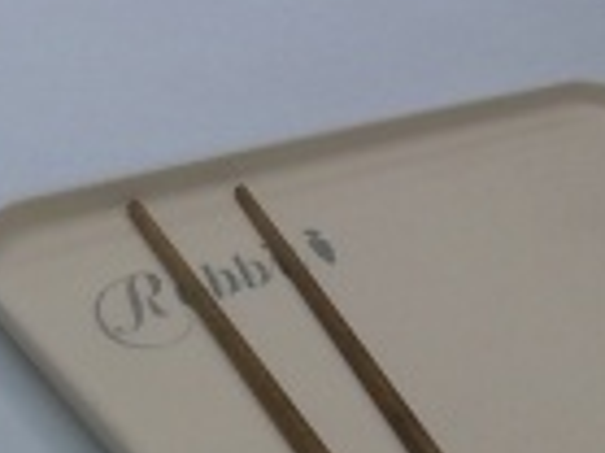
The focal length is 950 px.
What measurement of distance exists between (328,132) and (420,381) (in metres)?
0.13

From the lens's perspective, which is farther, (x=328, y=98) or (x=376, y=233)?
(x=328, y=98)

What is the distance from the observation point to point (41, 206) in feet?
0.96

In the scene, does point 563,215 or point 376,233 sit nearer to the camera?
point 376,233

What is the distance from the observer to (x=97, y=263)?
289 mm

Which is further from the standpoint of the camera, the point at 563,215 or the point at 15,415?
the point at 563,215

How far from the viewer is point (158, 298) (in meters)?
0.28

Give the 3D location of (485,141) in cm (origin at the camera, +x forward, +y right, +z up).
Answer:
(44.6, 7.7, 3.6)

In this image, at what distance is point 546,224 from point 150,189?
160 mm

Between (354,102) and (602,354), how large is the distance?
17.6 centimetres

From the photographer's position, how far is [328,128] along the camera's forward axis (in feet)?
1.26

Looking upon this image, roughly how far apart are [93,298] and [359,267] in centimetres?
9.6

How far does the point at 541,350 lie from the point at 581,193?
0.415 ft

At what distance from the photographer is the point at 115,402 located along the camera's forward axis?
240 mm

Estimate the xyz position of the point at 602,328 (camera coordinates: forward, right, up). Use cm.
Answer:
(34.0, 9.7, -3.5)

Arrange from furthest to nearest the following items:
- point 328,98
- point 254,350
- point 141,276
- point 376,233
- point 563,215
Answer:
point 328,98, point 563,215, point 376,233, point 141,276, point 254,350

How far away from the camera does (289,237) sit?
33.4 cm

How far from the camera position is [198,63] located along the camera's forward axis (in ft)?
1.46

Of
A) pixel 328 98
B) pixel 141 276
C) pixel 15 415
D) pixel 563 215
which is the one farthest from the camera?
pixel 328 98

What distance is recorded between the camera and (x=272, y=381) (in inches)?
10.21

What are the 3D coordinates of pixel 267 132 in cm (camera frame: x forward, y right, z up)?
(40.3, -1.6, 3.9)

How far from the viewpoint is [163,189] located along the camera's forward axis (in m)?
0.33

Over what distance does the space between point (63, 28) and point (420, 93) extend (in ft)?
0.57
